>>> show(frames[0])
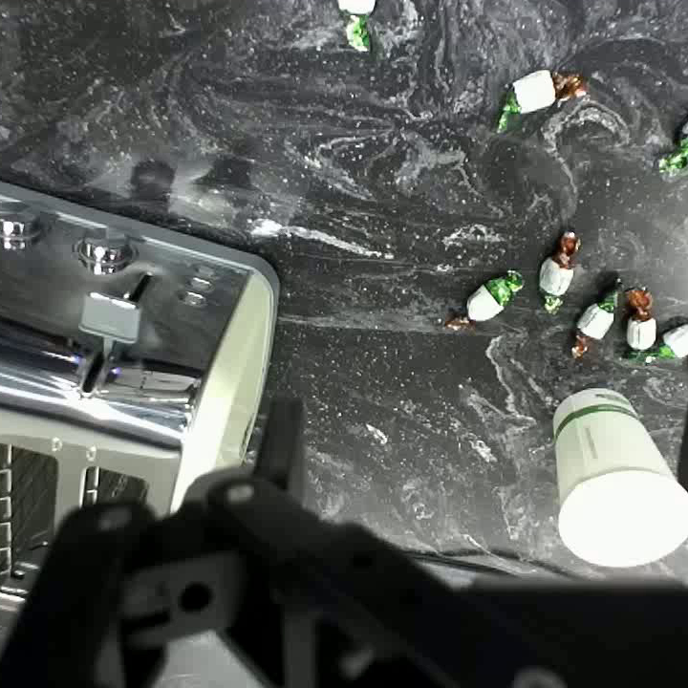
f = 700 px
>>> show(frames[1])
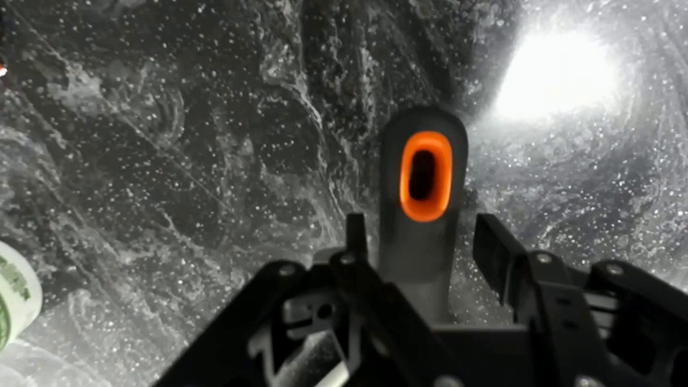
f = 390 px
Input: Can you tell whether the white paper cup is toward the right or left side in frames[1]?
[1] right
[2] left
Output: 2
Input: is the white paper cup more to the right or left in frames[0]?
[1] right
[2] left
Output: 1
